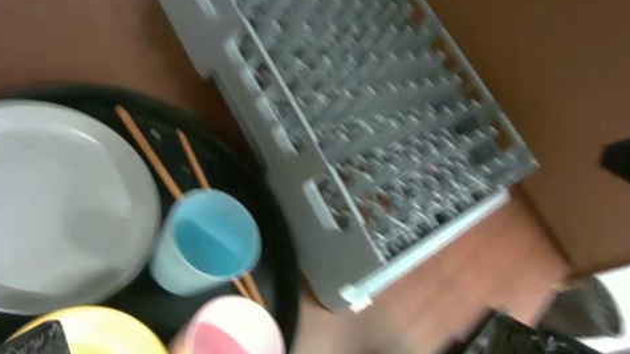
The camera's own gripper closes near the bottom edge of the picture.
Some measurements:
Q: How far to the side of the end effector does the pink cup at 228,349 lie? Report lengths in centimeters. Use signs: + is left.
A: +4.2
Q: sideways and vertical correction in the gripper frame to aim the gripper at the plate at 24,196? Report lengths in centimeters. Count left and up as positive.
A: +21.6, -9.1
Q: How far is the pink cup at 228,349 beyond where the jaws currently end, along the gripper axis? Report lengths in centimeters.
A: 18.6
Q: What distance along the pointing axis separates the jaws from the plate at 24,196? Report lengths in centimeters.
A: 25.1
